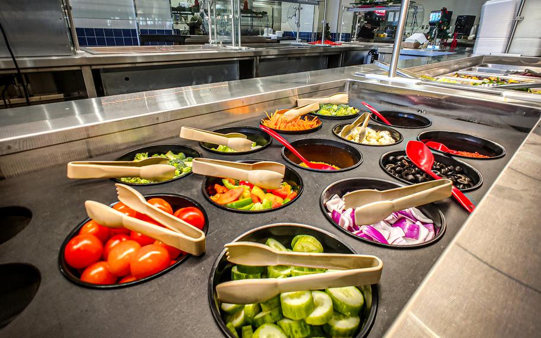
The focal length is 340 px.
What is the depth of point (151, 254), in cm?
33.7
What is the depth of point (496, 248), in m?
0.289
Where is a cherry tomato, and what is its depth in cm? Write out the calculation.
Pixel: (150, 261)
Endpoints: (131, 270), (168, 252)
Apparent size = sqrt((168 - 131)^2 + (270 - 252)^2) = 41 px
Physical size ≈ 4.1 cm
Distance from the camera = focal length * physical size / apparent size = 340 * 4.1 / 41 = 34.0 cm
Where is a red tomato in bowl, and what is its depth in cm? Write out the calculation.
Pixel: (83, 250)
Endpoints: (65, 259), (101, 241)
Apparent size = sqrt((101 - 65)^2 + (259 - 241)^2) = 40 px
Physical size ≈ 4.1 cm
Distance from the camera = focal length * physical size / apparent size = 340 * 4.1 / 40 = 34.8 cm
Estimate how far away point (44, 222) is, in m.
0.389
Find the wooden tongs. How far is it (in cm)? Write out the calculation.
Pixel: (275, 285)
Endpoints: (216, 287), (382, 268)
Apparent size = sqrt((382 - 216)^2 + (287 - 268)^2) = 167 px
Physical size ≈ 14.5 cm
Distance from the camera = focal length * physical size / apparent size = 340 * 14.5 / 167 = 29.5 cm
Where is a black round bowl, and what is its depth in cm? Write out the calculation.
Pixel: (175, 205)
Endpoints: (64, 275), (202, 207)
Apparent size = sqrt((202 - 64)^2 + (275 - 207)^2) = 154 px
Physical size ≈ 19.6 cm
Distance from the camera = focal length * physical size / apparent size = 340 * 19.6 / 154 = 43.3 cm
